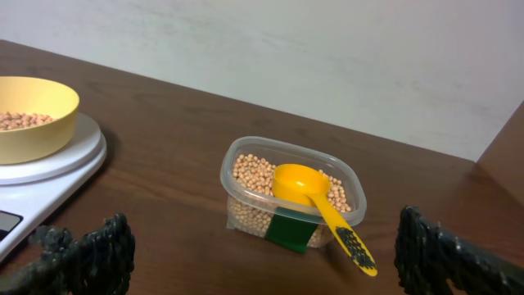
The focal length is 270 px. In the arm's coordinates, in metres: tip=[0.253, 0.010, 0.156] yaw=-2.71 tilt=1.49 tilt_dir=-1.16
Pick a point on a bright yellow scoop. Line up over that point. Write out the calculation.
Bright yellow scoop: pixel (307, 188)
Going straight down, the gripper lands: below the image
Offset right in the image ≈ 0.073 m
Offset up in the image ≈ 0.165 m
Image right, in the arm's axes = (cos(yaw), sin(yaw)) = (cos(-2.71), sin(-2.71)) = (-0.908, -0.418)
Image up, in the arm's axes = (-sin(yaw), cos(yaw)) = (0.418, -0.908)
Move = offset right × image right + offset up × image up = 0.073 × (-0.908, -0.418) + 0.165 × (0.418, -0.908) = (0.003, -0.180) m
Goal = tip + move = (0.253, 0.010) + (0.003, -0.180) = (0.256, -0.170) m
Distance to move = √(0.003² + (-0.180)²) = 0.180 m
Lined up to begin with (within 0.02 m)? 0.180 ≥ 0.02, so no
